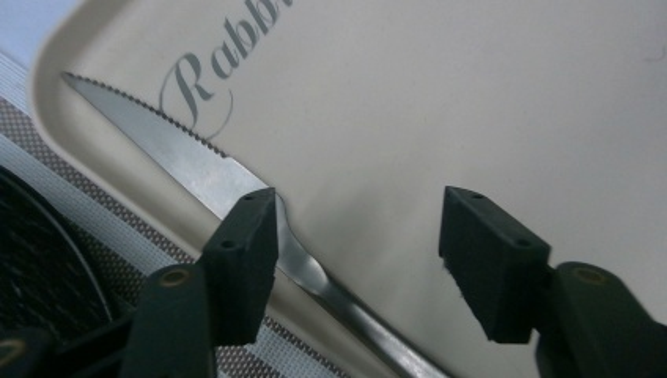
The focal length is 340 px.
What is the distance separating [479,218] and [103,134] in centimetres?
13.8

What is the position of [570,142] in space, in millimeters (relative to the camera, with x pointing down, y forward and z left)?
(-20, 143, -100)

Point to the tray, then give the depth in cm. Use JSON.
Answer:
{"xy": [488, 101], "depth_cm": 14.4}

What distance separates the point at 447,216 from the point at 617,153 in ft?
0.33

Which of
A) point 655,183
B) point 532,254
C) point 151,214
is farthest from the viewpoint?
point 655,183

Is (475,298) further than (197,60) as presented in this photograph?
No

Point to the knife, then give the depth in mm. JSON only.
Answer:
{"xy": [203, 161], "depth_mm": 133}

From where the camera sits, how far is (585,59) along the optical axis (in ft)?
0.49

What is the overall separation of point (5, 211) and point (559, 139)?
0.678 feet

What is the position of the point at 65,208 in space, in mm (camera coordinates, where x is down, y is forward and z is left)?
(7, 132, 104)

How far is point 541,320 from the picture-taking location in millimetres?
69

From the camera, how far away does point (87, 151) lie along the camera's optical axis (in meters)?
0.13

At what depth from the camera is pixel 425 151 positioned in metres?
0.14

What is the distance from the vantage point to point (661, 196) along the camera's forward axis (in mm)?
142

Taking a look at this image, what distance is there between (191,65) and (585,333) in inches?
5.87

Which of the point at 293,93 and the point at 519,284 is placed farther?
the point at 293,93

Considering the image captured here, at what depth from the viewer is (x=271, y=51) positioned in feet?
0.46

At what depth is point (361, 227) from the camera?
13.4cm

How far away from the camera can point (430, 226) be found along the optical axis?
0.14 metres
